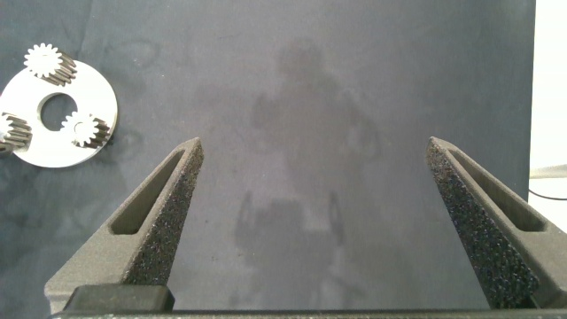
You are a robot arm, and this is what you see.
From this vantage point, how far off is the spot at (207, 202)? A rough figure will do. About 358 mm.
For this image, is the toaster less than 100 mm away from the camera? This photo doesn't show any toaster.
